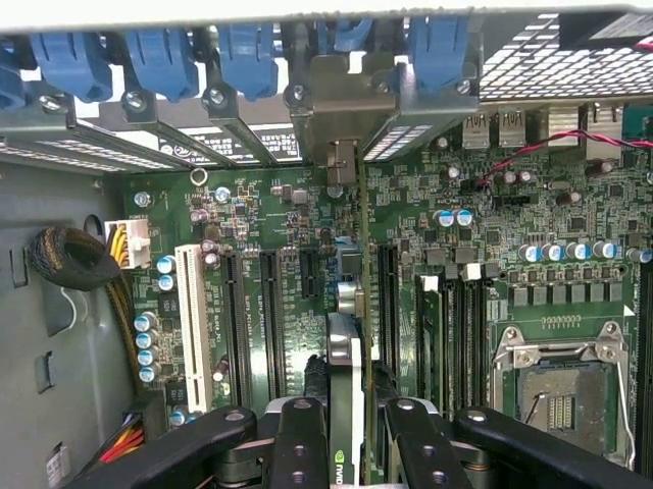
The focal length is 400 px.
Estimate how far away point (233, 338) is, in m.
0.21
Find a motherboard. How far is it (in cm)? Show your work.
Pixel: (502, 297)
Edge pixels: (152, 256), (639, 300)
Size in the image = √((639 − 152)² + (300 − 256)²) = 489 px
Real size ≈ 26.4 cm
Depth = focal length × real size / size in the image = 400 × 26.4 / 489 = 21.6 cm
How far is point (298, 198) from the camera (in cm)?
20.9
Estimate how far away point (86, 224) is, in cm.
18.6
